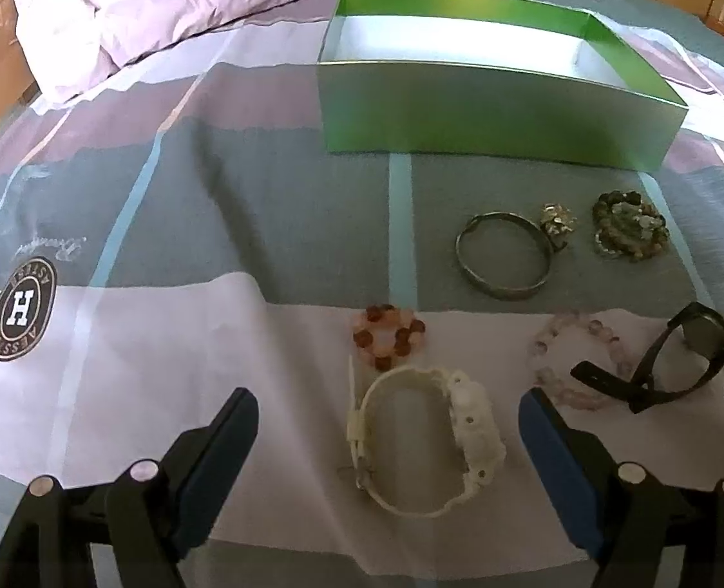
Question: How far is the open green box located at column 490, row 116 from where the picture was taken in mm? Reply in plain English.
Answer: From the look of it, the open green box located at column 490, row 116 is 230 mm from the camera.

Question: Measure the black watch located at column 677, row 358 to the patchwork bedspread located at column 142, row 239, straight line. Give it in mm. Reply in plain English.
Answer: The distance separating the black watch located at column 677, row 358 and the patchwork bedspread located at column 142, row 239 is roughly 338 mm.

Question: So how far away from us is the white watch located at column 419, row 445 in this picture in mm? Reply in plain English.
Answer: In camera coordinates, the white watch located at column 419, row 445 has a depth of 162 mm.

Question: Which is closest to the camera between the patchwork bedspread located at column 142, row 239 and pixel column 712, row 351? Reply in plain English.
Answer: In the depth comparison of the patchwork bedspread located at column 142, row 239 and pixel column 712, row 351, the closer one is pixel column 712, row 351.

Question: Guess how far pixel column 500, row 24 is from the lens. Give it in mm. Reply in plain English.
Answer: The range from the camera to pixel column 500, row 24 is 328 mm.

